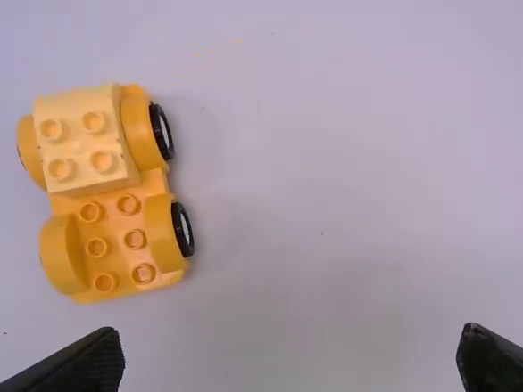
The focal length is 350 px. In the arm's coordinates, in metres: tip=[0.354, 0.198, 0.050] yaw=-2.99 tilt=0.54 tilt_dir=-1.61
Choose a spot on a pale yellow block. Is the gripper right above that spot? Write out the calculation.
Pale yellow block: pixel (82, 139)
Going straight down, the gripper lands at: (270, 298)
Offset right in the picture: about -0.077 m
Offset up in the picture: about 0.070 m
Picture right, in the arm's axes = (cos(yaw), sin(yaw)) = (cos(-2.99), sin(-2.99)) = (-0.989, -0.151)
Picture up, in the arm's axes = (-sin(yaw), cos(yaw)) = (0.151, -0.989)
Move = offset right * picture right + offset up * picture up = -0.077 * (-0.989, -0.151) + 0.070 * (0.151, -0.989) = (0.087, -0.058) m
New position = tip + move = (0.354, 0.198) + (0.087, -0.058) = (0.441, 0.140) m
Distance to move = sqrt(0.087^2 + (-0.058)^2) = 0.105 m
Lined up (within 0.02 m)? 0.105 >= 0.02, so no
